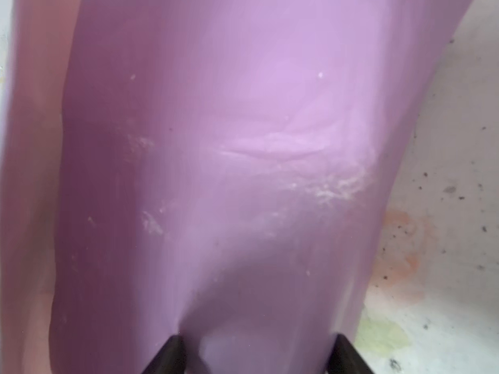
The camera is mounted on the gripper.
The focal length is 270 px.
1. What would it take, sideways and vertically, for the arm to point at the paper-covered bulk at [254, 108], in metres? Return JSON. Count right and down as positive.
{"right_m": 0.000, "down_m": -0.077}
